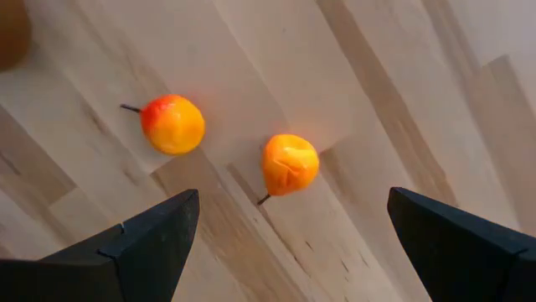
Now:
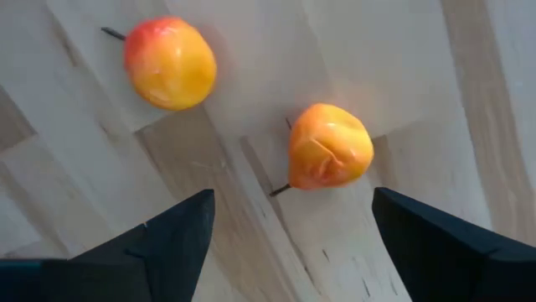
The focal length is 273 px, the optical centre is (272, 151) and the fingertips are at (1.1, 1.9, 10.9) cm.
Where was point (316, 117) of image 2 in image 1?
[276, 144]
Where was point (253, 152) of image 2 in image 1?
[239, 175]
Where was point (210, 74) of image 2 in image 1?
[201, 127]
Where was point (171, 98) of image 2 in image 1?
[176, 147]
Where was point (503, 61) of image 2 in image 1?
[397, 87]
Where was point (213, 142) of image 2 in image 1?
[209, 171]
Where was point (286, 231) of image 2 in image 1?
[275, 231]
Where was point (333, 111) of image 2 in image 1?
[288, 138]
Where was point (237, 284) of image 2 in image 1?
[243, 280]
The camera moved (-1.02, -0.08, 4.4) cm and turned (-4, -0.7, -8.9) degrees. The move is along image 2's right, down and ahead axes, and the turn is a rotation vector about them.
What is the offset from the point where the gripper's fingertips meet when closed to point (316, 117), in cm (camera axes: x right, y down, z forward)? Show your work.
Match in image 1: (276, 144)
Lens distortion: small
Corrected for the turn = (276, 144) rotated by (4, 0.7, 8.9) degrees = (282, 126)
Disparity in x = 282 - 316 = -34 px
Pixels from centre = 282 - 272 = 10 px
Depth = (focal length × move right - pixels from centre × move ahead) / disparity = (273 × (-1.02) - 10 × 4.4) / (-34) = (-278.46 - 44) / (-34) = -322.46 / (-34) = 9.5 cm
Right of the camera = (x - centre x) × depth / focal length = (316 - 272) × 9.5 / 273 = 1.5 cm
Down from the camera = (y - centre y) × depth / focal length = (117 - 151) × 9.5 / 273 = -1.2 cm
Offset = (right, down, depth) - fingertips = (1.5, -1.2, 9.5) - (1.1, 1.9, 10.9) = (0.4, -3.1, -1.4) cm
Would closing now pinch that exact spot? no
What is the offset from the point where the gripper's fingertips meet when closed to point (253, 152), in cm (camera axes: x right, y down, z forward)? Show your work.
Match in image 1: (239, 175)
Lens distortion: small
Corrected for the turn = (239, 175) rotated by (4, 0.7, 8.9) degrees = (241, 151)
Disparity in x = 241 - 253 = -12 px
Pixels from centre = 241 - 272 = -31 px
Depth = (focal length × move right - pixels from centre × move ahead) / disparity = (273 × (-1.02) - (-31) × 4.4) / (-12) = (-278.46 - (-136.4)) / (-12) = -142.06 / (-12) = 11.8 cm
Right of the camera = (x - centre x) × depth / focal length = (253 - 272) × 11.8 / 273 = -0.8 cm
Down from the camera = (y - centre y) × depth / focal length = (152 - 151) × 11.8 / 273 = 0.0 cm
Offset = (right, down, depth) - fingertips = (-0.8, 0.0, 11.8) - (1.1, 1.9, 10.9) = (-1.9, -1.9, 0.9) cm
Would closing now pinch that exact spot? maybe
